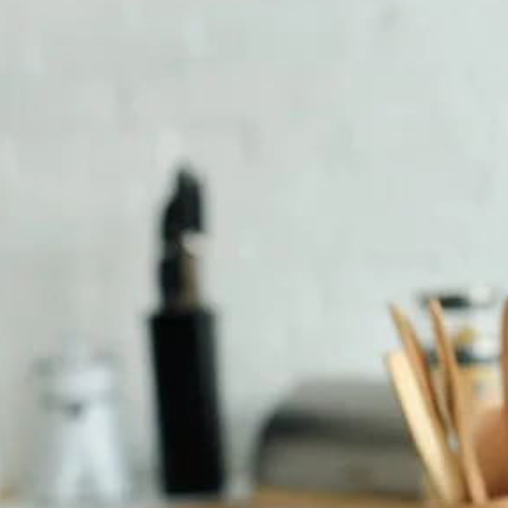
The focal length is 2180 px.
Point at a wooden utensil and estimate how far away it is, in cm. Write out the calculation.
Position in the image: (459, 409)
Edge pixels: (434, 300), (480, 505)
Apparent size = √((480 − 434)² + (505 − 300)²) = 210 px
Physical size ≈ 13.5 cm
Distance from the camera = focal length × physical size ÷ apparent size = 2180 × 13.5 ÷ 210 = 140.1 cm
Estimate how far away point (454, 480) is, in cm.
143.2
